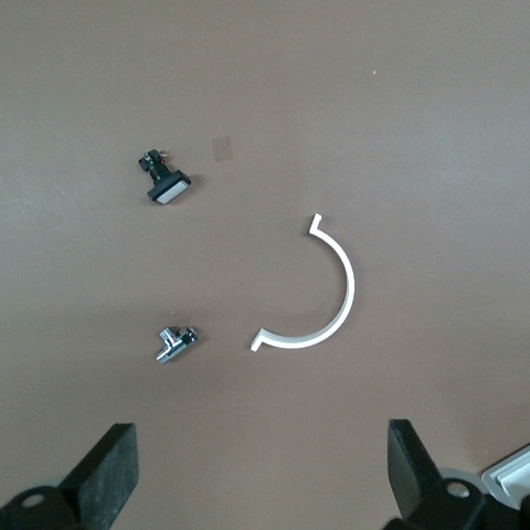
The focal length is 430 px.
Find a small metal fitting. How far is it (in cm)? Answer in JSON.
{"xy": [176, 339], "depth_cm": 55.8}
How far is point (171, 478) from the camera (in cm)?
59.4
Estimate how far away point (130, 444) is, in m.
0.146
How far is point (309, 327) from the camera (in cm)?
57.3
